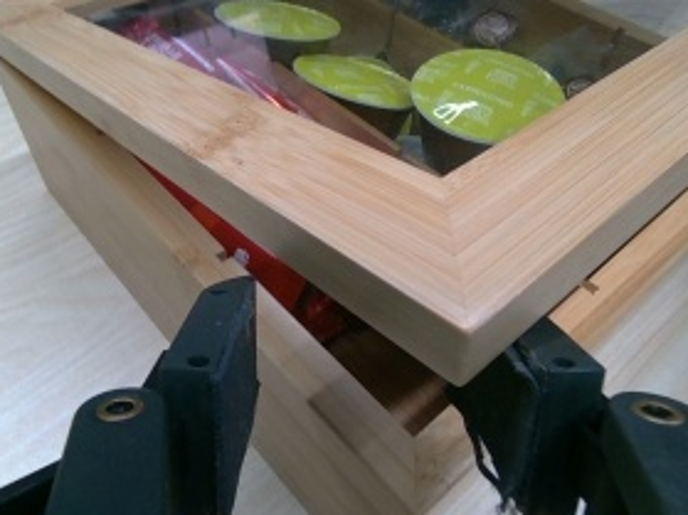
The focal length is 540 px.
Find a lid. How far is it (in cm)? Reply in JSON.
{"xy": [484, 92], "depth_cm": 18.7}
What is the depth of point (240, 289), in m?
0.098
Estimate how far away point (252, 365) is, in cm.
9.6
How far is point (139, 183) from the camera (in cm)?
16.2
